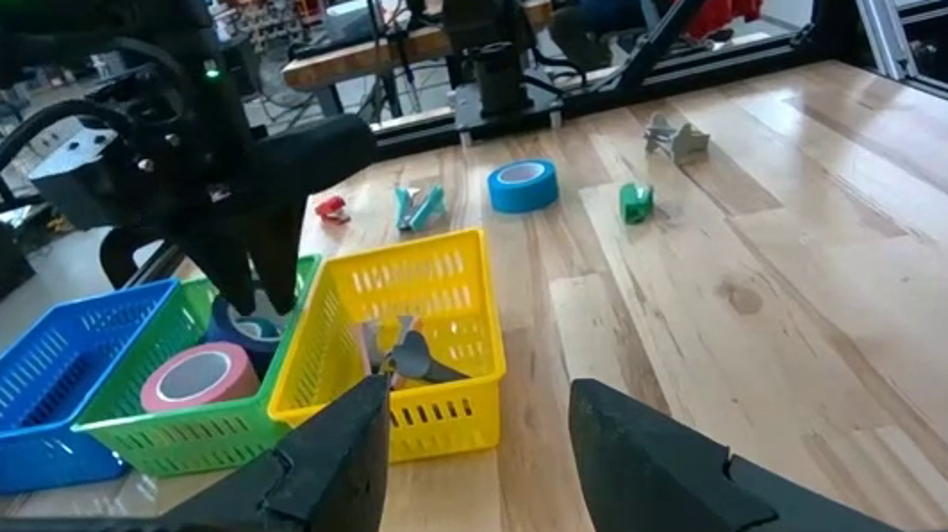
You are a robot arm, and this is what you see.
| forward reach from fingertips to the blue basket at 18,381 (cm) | 26 |
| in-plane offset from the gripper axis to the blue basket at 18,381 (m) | left: 0.30, down: 0.13 |
